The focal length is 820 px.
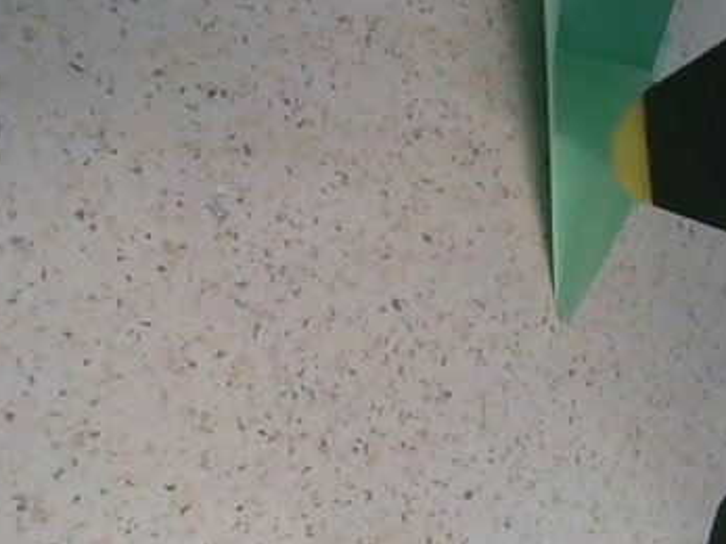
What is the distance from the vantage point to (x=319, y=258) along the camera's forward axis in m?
0.249

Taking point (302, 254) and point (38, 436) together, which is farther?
point (302, 254)

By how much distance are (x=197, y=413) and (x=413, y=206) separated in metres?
0.102

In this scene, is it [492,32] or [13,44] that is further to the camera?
[492,32]

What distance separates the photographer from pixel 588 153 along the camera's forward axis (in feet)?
1.074

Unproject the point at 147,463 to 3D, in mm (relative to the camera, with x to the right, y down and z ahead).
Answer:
(-57, 50, 212)

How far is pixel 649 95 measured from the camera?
0.264 metres

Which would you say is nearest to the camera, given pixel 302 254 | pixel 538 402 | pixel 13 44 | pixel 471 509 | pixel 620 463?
pixel 13 44

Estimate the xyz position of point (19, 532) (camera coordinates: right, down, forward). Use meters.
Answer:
(-0.082, 0.062, 0.190)

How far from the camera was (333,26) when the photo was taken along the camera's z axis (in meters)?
0.254

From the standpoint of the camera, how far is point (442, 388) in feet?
0.928

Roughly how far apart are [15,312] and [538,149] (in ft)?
0.680

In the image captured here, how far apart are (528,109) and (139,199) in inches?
6.59

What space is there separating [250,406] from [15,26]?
0.391ft

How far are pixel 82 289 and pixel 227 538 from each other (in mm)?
81

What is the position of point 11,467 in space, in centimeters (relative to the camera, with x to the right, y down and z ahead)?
(-8.3, 4.6, 18.9)

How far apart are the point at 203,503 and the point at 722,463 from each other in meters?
0.284

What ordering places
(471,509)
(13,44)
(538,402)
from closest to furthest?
(13,44), (471,509), (538,402)

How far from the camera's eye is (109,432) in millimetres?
205

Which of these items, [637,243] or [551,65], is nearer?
[551,65]

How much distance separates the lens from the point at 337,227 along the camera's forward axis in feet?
0.835

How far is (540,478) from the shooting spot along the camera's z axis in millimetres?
316

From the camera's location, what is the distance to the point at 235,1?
23.1 centimetres
